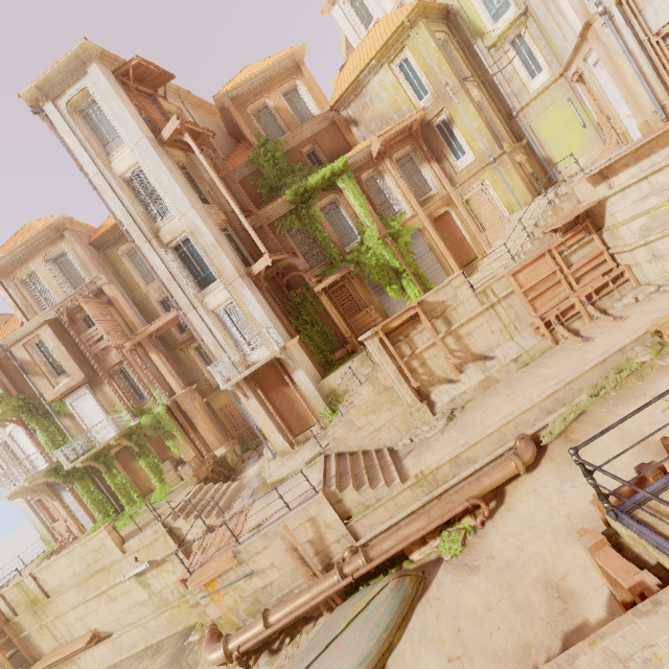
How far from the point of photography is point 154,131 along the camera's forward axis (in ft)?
53.2

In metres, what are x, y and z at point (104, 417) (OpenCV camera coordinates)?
(-14.02, 5.05, 20.34)

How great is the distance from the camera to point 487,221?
62.2ft

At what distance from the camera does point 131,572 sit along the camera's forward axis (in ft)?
48.6

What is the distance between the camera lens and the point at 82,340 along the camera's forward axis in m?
20.2

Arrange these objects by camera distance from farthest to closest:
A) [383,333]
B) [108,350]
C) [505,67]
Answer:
[108,350] > [505,67] > [383,333]

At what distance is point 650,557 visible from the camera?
381 cm

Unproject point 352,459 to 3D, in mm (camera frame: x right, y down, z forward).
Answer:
(745, 5088, 13625)

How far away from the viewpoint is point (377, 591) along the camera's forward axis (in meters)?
9.06

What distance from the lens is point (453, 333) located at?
13.9 m

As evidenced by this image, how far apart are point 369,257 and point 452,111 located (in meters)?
8.85

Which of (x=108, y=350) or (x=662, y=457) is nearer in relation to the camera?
(x=662, y=457)

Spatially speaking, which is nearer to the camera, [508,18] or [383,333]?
[383,333]

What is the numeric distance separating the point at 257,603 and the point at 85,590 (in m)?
10.7

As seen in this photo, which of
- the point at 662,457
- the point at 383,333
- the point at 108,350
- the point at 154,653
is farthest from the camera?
the point at 108,350

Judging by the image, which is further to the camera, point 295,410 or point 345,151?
point 345,151

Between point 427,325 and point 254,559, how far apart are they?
10274 mm

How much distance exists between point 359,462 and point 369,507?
208 cm

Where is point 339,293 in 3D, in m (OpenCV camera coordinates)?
(0.26, -2.32, 18.78)

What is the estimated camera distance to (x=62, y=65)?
49.2 feet

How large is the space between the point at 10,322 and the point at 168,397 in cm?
1068

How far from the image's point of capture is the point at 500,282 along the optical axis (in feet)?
45.2

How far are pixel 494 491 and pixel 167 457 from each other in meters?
18.5
